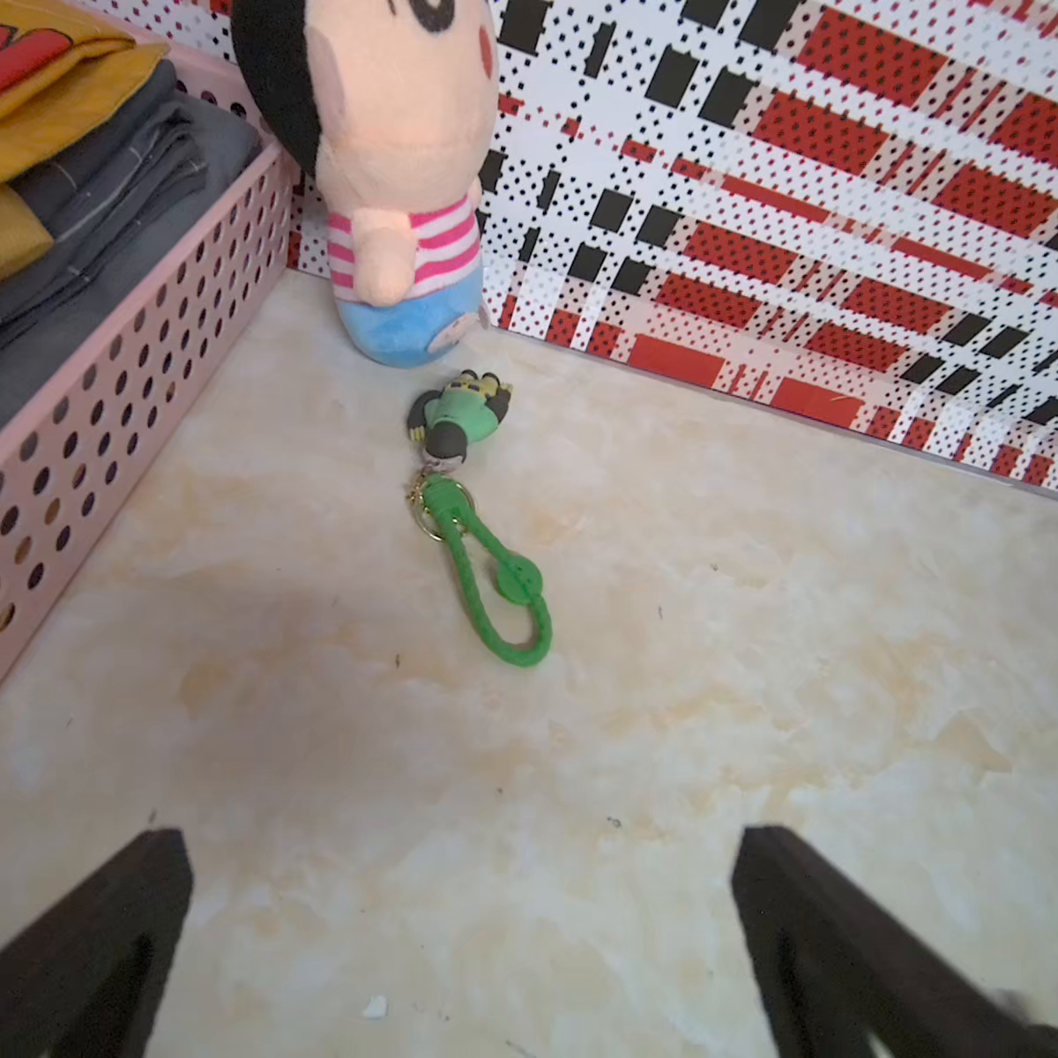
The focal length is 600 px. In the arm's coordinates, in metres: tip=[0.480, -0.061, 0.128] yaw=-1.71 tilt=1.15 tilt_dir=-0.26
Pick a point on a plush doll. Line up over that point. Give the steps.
Plush doll: at (372, 78)
Spot straight below the gripper: (363, 938)
Error right in the image ≈ -0.037 m
Error up in the image ≈ 0.225 m
Image right, in the arm's axes = (cos(yaw), sin(yaw)) = (cos(-1.71), sin(-1.71)) = (-0.139, -0.990)
Image up, in the arm's axes = (-sin(yaw), cos(yaw)) = (0.990, -0.139)
Move = error right · image right + error up · image up = -0.037 · (-0.139, -0.990) + 0.225 · (0.990, -0.139) = (0.228, 0.005) m
Goal = tip + move = (0.480, -0.061) + (0.228, 0.005) = (0.708, -0.056) m
Length of the move = √(0.228² + 0.005²) = 0.228 m
Lined up before the move (within 0.02 m)? 0.228 ≥ 0.02, so no
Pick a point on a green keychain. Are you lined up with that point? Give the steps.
Green keychain: at (460, 413)
Spot straight below the gripper: (363, 938)
Error right in the image ≈ 0.025 m
Error up in the image ≈ 0.201 m
Image right, in the arm's axes = (cos(yaw), sin(yaw)) = (cos(-1.71), sin(-1.71)) = (-0.139, -0.990)
Image up, in the arm's axes = (-sin(yaw), cos(yaw)) = (0.990, -0.139)
Move = error right · image right + error up · image up = 0.025 · (-0.139, -0.990) + 0.201 · (0.990, -0.139) = (0.196, -0.053) m
Goal = tip + move = (0.480, -0.061) + (0.196, -0.053) = (0.676, -0.114) m
Length of the move = √(0.196² + (-0.053)²) = 0.203 m
Lined up (within 0.02 m)? 0.203 ≥ 0.02, so no
